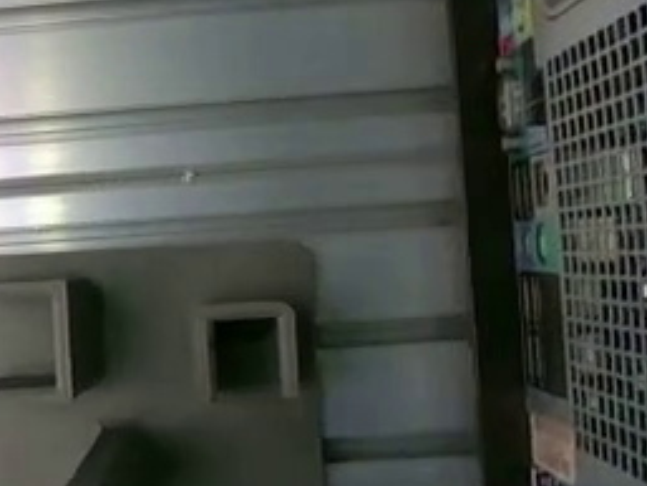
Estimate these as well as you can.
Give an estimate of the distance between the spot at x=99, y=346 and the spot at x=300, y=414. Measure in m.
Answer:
0.07 m.
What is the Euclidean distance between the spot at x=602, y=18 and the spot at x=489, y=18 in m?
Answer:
0.08 m.
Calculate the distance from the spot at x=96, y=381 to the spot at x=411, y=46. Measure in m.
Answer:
0.16 m.
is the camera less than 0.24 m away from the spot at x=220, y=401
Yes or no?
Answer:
No.
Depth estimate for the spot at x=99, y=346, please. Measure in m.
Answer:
0.34 m.
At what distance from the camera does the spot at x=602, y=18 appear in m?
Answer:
0.26 m.
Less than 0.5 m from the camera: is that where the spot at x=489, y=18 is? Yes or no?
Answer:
Yes.
